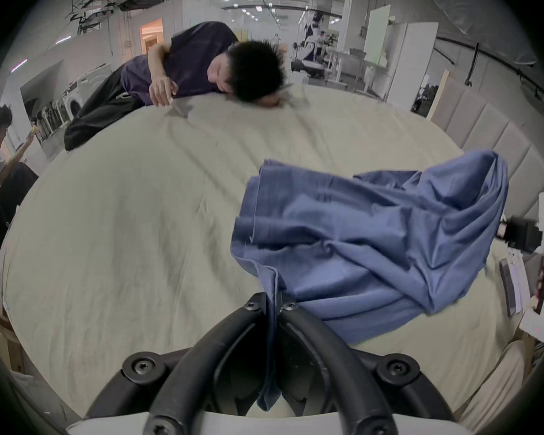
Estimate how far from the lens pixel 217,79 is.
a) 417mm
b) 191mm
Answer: a
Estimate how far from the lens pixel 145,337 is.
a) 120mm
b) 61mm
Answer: a
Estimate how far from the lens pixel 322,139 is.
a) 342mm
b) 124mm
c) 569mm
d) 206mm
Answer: a
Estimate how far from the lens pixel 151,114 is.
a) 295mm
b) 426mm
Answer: b
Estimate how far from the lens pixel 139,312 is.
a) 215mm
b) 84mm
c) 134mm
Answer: c
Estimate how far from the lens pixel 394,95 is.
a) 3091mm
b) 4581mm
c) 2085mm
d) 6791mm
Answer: c
